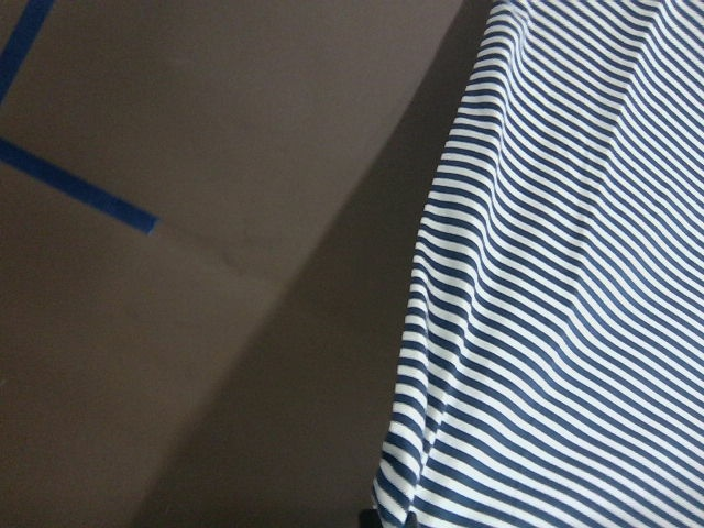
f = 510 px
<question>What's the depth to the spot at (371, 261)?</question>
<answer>Around 25.7 cm.</answer>
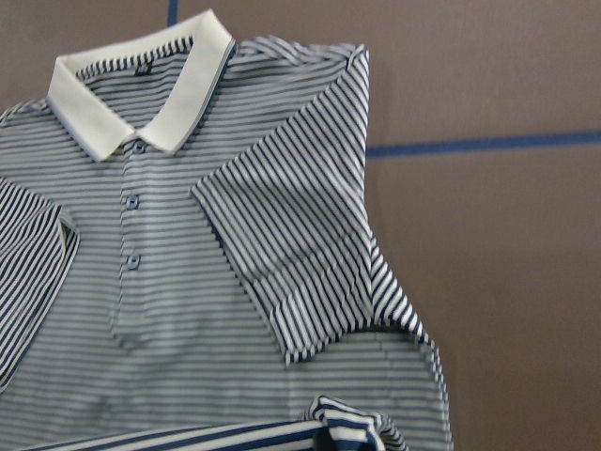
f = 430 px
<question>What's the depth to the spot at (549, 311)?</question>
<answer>Around 29.7 cm.</answer>
